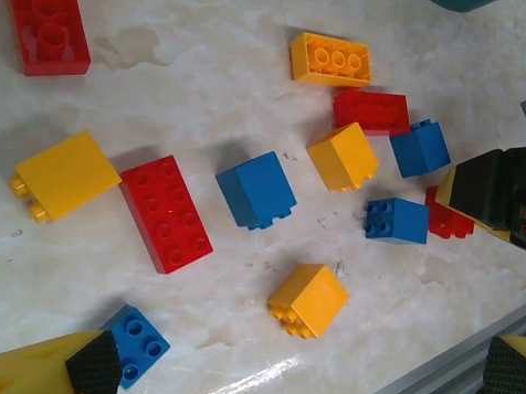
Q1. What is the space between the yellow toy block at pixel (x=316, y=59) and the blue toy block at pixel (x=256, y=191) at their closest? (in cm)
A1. approximately 7.4 centimetres

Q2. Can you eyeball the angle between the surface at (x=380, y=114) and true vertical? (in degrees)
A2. approximately 86°

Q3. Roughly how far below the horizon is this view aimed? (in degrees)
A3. approximately 60°

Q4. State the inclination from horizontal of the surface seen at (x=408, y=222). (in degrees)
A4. approximately 2°

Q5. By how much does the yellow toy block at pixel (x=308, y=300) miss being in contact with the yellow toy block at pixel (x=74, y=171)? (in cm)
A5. approximately 12.5 centimetres

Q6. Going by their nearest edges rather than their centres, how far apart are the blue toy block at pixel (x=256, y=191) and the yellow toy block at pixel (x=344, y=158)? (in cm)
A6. approximately 4.6 centimetres

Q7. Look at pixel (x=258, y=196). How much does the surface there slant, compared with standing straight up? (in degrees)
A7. approximately 88°

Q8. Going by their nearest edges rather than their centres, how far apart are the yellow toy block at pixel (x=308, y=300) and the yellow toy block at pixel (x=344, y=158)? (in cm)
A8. approximately 6.1 centimetres

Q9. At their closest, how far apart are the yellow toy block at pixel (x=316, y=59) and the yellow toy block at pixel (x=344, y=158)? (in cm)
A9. approximately 3.6 centimetres

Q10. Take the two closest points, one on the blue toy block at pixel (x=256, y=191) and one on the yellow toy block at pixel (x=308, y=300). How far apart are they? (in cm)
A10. approximately 4.1 centimetres

